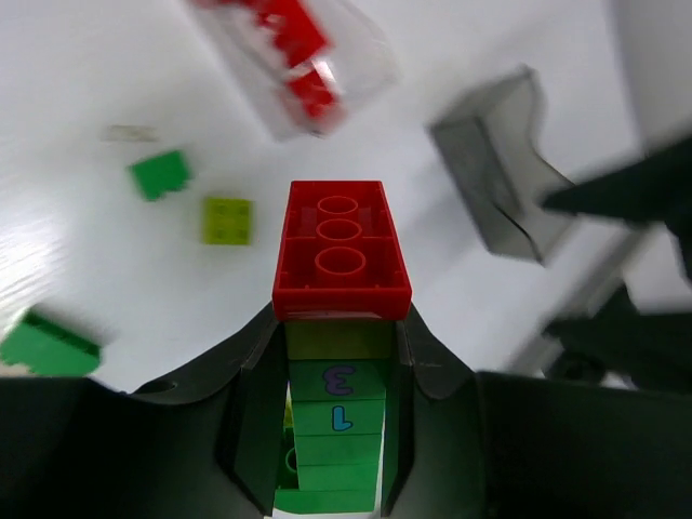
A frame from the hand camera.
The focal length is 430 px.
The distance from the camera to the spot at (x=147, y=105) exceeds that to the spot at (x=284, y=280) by 157 millimeters.
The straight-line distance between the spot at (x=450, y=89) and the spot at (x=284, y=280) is 348 millimeters.
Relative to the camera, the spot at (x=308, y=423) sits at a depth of 144 millimeters.
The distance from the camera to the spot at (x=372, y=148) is 357 millimeters.
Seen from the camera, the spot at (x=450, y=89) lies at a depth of 393 millimeters.
